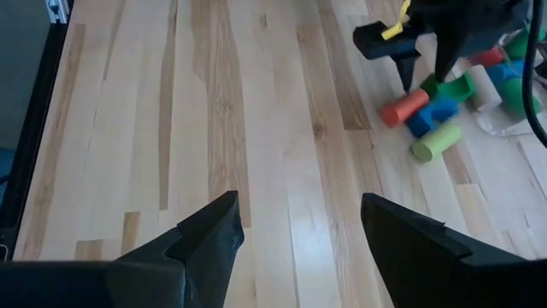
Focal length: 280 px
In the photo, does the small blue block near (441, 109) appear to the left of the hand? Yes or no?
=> no
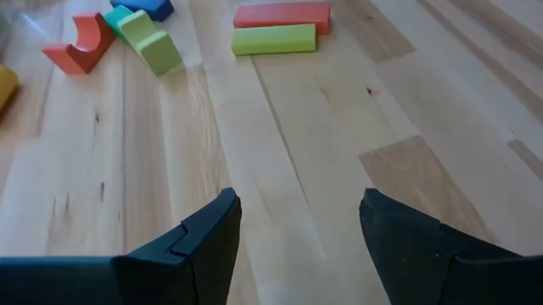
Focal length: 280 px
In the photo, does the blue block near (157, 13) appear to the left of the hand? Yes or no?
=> yes
